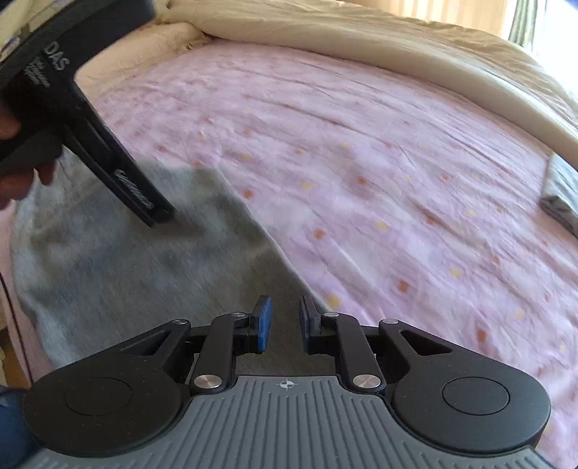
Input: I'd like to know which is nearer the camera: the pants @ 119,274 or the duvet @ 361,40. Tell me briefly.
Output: I'd say the pants.
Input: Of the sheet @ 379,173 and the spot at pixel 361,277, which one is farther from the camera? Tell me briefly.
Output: Farther: the sheet @ 379,173
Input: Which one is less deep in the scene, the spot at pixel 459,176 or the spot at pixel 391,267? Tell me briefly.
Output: The spot at pixel 391,267 sits closer.
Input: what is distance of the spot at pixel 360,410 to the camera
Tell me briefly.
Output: I'd estimate 1.8 inches.
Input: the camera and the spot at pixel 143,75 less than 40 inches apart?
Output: Yes
